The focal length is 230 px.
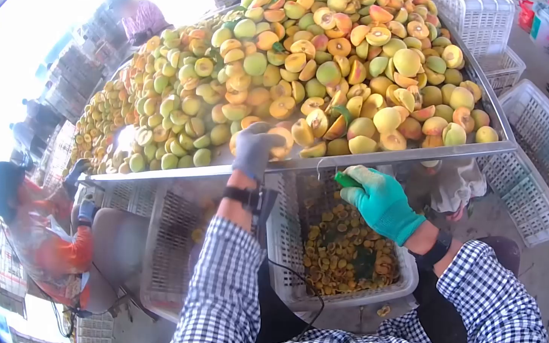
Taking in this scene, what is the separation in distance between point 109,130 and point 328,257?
4.050ft

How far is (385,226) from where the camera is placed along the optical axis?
0.282 metres

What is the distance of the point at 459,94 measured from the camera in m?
0.379

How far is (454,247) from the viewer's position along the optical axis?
23.1cm

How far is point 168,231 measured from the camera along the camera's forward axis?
0.854 m

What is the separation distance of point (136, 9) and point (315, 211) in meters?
2.184

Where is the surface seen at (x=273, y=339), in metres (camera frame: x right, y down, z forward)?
(-0.022, 0.503, 0.568)

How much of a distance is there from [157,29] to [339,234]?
2010 millimetres

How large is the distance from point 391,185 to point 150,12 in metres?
2.192

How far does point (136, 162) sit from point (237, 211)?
551 mm

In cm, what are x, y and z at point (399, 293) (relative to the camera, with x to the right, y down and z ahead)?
(26.7, 28.0, 41.6)

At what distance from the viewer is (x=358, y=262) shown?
70.4 cm

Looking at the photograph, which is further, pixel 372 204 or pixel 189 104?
pixel 189 104

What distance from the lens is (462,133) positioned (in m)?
0.345

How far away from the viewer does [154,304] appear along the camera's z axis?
683mm

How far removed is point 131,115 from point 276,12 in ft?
2.733

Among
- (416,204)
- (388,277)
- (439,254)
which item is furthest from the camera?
(416,204)

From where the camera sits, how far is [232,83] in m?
0.595

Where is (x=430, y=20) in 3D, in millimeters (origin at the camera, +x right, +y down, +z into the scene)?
(476, -476, 492)

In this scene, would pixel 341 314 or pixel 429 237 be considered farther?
pixel 341 314

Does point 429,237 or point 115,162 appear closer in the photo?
point 429,237

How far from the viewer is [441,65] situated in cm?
43.5

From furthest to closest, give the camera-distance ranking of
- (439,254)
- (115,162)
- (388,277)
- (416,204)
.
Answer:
(115,162) → (416,204) → (388,277) → (439,254)
